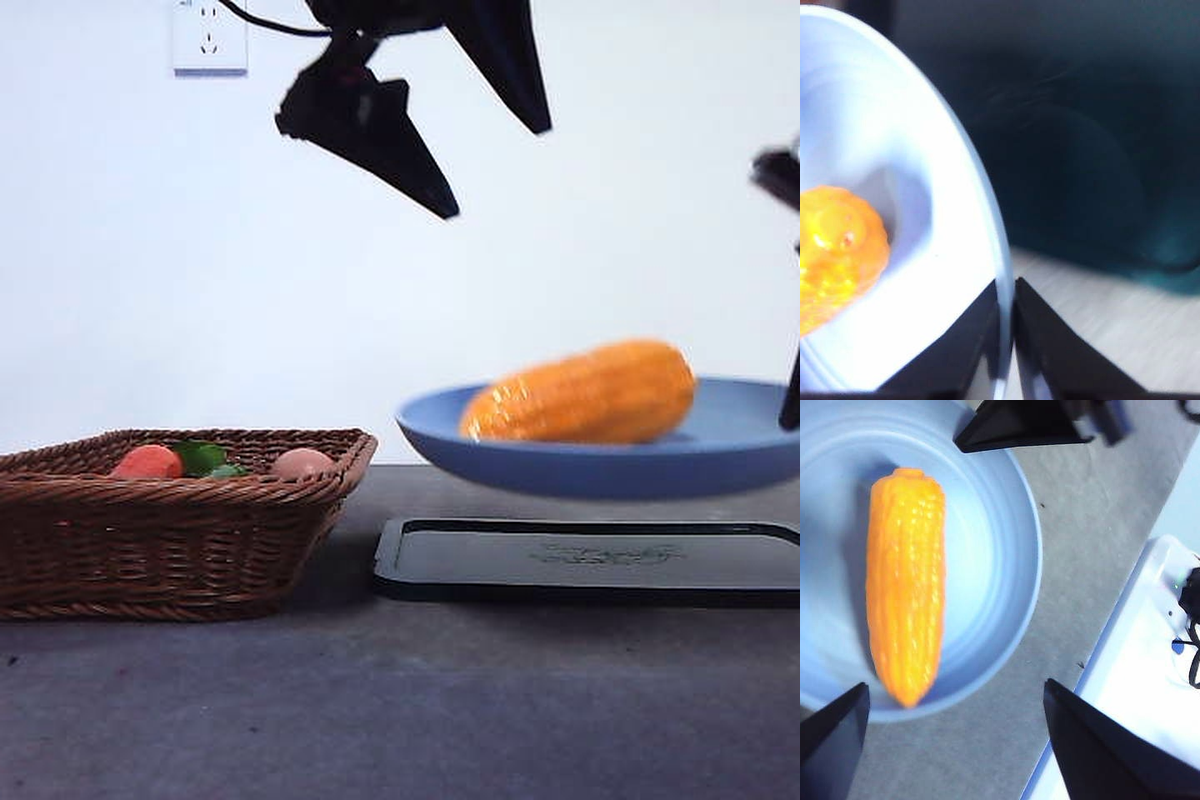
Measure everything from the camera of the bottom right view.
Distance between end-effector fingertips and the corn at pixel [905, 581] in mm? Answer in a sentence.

The corn at pixel [905, 581] lies roughly 116 mm from the fingertips.

